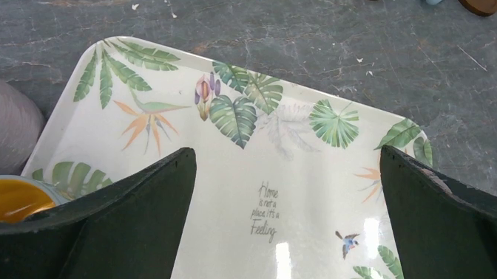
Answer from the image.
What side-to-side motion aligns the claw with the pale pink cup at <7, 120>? 22.9 centimetres to the left, roughly.
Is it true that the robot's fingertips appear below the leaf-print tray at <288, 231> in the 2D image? No.
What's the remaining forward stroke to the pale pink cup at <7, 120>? Approximately 8.2 centimetres.
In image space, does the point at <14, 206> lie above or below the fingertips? In the camera image, the point at <14, 206> is below the fingertips.
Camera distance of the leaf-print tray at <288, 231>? Depth: 35.3 centimetres.
